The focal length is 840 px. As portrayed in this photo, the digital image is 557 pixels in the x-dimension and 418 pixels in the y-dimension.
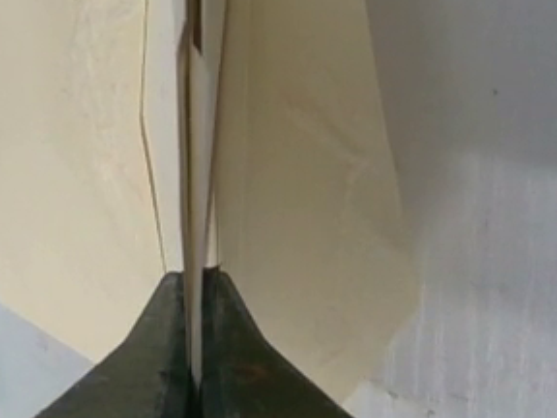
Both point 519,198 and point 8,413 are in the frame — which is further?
point 8,413

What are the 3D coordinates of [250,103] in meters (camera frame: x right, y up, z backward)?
(-0.007, 0.023, -0.184)

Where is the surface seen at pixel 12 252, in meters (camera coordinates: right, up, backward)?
(-0.092, -0.015, -0.282)

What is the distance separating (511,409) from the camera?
18.7 cm

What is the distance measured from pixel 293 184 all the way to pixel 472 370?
5.7cm

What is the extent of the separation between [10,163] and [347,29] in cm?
13.5

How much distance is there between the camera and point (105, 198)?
9.22 inches

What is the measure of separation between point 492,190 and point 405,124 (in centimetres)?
2.1

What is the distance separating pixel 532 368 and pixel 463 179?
0.044m

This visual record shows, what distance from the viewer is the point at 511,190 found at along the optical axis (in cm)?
16.1

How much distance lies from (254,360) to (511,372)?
9.9cm

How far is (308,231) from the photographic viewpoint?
193mm

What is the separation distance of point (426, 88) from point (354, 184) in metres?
0.029

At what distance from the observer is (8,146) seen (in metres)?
0.251

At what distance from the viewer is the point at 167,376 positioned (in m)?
0.094

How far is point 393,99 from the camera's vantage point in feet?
0.543

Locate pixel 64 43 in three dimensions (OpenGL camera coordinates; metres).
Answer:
(-0.056, 0.043, -0.212)

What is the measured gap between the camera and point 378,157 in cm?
17.4

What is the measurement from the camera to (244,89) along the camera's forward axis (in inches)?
7.20
